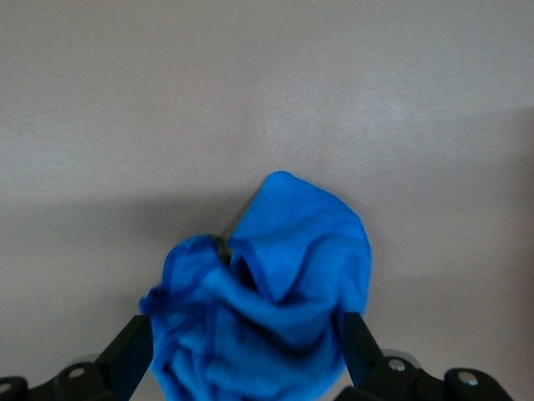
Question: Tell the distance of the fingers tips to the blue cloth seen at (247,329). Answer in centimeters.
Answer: 1.3

